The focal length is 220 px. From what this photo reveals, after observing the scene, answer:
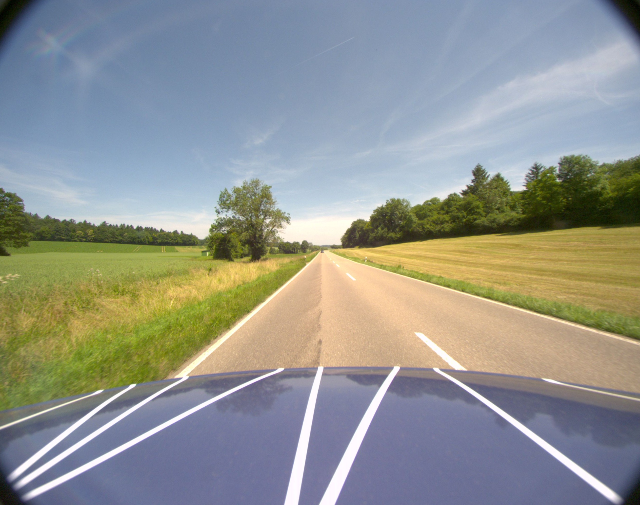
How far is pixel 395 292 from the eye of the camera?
9.04 meters

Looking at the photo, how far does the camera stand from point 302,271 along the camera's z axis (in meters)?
19.9

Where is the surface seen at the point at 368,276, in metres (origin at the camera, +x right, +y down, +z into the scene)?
(3.16, 1.42, 14.92)

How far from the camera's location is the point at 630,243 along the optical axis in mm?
29528

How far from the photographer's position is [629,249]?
86.6ft

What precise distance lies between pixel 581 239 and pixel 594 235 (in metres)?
2.59

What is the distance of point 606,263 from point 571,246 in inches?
644

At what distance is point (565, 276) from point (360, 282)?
18.6 metres

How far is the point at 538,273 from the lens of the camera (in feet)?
65.0

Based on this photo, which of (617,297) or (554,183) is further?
(554,183)

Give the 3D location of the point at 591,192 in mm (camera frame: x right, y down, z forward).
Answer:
(58044, -13323, 48276)

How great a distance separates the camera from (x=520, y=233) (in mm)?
57912

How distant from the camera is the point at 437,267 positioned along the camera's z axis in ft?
96.5

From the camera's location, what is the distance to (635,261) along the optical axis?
2107cm

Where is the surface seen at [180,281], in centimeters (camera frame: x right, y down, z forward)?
(-976, 186, 1555)

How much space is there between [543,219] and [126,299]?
8225cm

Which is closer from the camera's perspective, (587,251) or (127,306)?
(127,306)

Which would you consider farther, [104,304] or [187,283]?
[187,283]

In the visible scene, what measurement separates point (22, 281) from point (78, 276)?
283 cm

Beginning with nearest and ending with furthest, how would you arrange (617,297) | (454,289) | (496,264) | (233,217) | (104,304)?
(104,304)
(454,289)
(617,297)
(496,264)
(233,217)

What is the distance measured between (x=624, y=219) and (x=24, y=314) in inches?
3137

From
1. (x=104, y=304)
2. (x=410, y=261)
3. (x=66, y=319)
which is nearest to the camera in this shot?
(x=66, y=319)

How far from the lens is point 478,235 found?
7212cm
